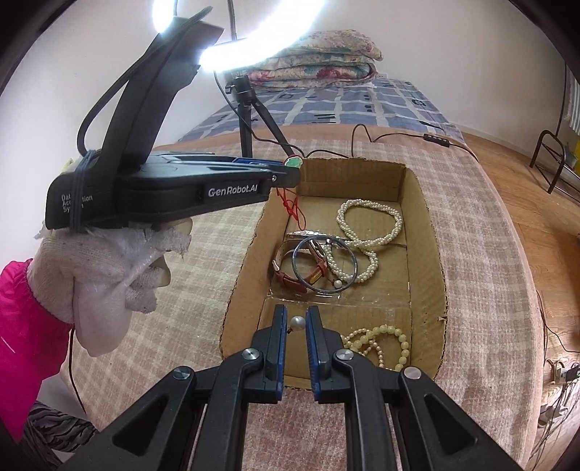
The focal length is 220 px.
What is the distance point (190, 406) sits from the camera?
58 mm

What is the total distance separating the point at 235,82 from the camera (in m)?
0.260

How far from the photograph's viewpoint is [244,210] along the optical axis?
34.1 centimetres

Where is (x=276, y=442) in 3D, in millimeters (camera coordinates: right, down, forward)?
(-14, 176, 151)

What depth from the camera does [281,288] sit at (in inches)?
9.43

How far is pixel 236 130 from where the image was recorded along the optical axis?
61.1 centimetres

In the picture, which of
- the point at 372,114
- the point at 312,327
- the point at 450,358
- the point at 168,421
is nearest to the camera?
the point at 168,421

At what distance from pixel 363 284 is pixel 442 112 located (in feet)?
5.493

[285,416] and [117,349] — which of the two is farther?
[117,349]

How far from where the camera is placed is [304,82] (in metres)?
0.876

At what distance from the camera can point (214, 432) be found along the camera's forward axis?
0.140 feet

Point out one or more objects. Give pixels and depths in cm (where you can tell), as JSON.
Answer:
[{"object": "red-strap watch", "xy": [290, 279], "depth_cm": 22.8}, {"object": "cream bead bracelet", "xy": [388, 341]}, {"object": "silver bangle", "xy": [324, 264]}, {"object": "pendant", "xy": [293, 162]}, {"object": "white pearl necklace", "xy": [367, 239]}, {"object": "pearl earring", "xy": [297, 321], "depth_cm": 14.4}]

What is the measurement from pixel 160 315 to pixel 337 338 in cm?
25.3

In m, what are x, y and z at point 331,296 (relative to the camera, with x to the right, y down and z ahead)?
(0.042, 0.046, 0.225)

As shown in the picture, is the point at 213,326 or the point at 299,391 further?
the point at 213,326

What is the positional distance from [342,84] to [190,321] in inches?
45.31

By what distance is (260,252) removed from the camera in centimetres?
22.6

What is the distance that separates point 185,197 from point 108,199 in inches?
1.38
